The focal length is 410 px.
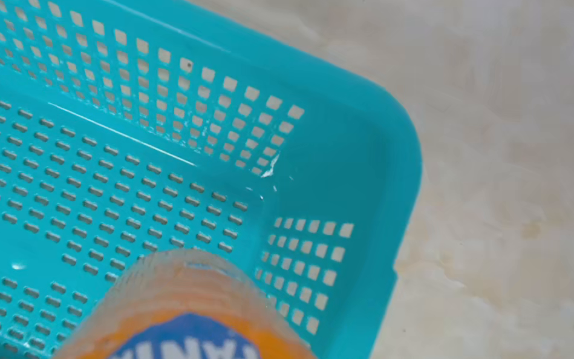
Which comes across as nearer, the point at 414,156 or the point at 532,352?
the point at 414,156

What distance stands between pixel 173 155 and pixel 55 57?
86mm

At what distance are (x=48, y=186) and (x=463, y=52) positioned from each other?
28.4cm

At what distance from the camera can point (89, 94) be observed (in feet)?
0.738

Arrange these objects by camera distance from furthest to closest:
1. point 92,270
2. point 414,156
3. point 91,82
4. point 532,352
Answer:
point 532,352, point 92,270, point 91,82, point 414,156

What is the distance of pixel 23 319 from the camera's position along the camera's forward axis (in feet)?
0.730

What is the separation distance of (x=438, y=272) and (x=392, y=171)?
13.6 centimetres

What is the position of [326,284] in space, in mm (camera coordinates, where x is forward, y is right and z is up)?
(190, 16, -45)

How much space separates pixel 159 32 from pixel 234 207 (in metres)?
0.120

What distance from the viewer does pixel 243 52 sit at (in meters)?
0.171

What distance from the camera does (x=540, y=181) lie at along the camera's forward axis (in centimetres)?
31.3

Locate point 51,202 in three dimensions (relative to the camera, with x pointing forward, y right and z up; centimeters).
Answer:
(23.3, -15.0, -1.3)

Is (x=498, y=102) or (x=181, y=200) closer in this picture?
(x=181, y=200)

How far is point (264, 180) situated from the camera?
257 mm

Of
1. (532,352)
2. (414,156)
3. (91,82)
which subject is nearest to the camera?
(414,156)

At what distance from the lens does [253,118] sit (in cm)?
20.7

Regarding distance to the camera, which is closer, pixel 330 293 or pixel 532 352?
pixel 330 293

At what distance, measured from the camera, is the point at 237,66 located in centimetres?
17.5

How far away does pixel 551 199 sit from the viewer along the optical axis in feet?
1.029

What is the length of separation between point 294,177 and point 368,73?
3.85 inches

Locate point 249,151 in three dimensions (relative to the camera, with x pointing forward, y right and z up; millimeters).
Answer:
(234, -23, 14)

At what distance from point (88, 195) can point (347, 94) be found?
16.6 centimetres

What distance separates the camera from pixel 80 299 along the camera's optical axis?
0.233m
